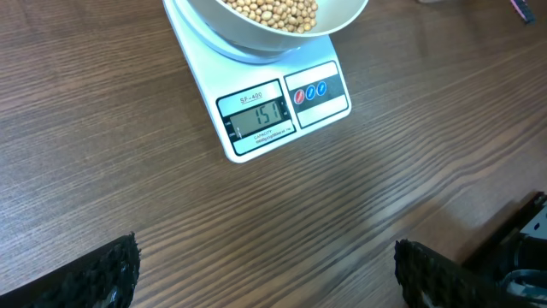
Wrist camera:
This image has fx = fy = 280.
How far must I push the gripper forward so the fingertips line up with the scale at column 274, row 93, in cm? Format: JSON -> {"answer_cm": 19.4}
